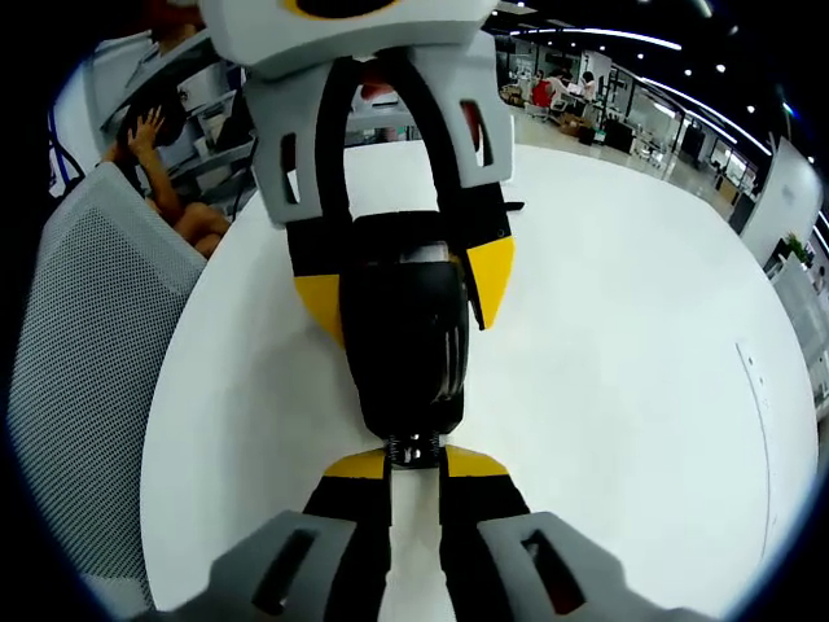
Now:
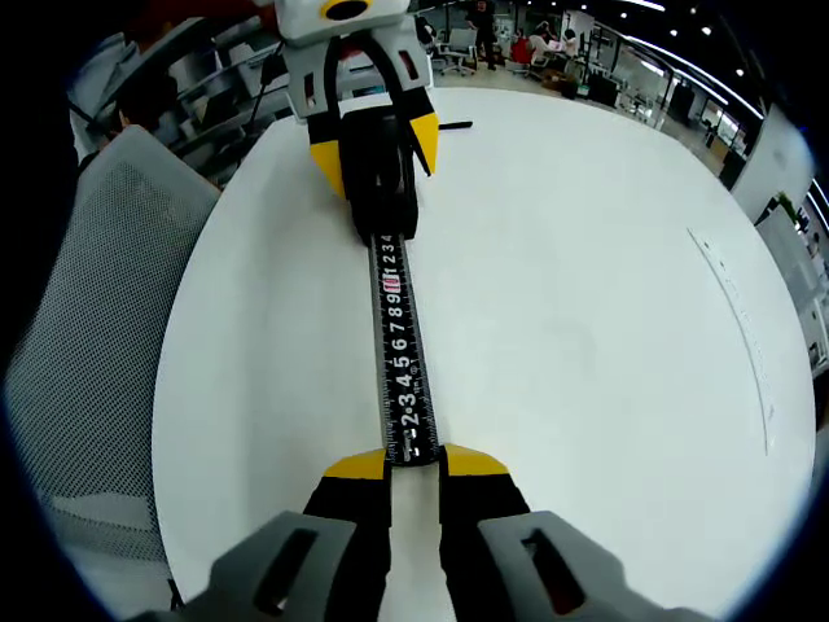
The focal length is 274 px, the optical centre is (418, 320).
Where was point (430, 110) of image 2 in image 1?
[503, 233]
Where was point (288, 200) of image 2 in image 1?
[277, 308]
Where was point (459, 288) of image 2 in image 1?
hidden
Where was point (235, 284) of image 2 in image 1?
[211, 435]
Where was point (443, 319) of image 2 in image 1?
hidden
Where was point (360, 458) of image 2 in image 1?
on the gripper
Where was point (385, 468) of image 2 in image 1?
on the gripper
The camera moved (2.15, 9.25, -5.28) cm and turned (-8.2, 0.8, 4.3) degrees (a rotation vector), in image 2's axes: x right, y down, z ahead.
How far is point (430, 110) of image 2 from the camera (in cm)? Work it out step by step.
In image 1: (503, 233)
Lens distortion: too large to triangulate
Estimated depth ≈ 14.7 cm
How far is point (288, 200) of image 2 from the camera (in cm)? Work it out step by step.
In image 1: (277, 308)
Lens distortion: too large to triangulate
Estimated depth ≈ 23.0 cm
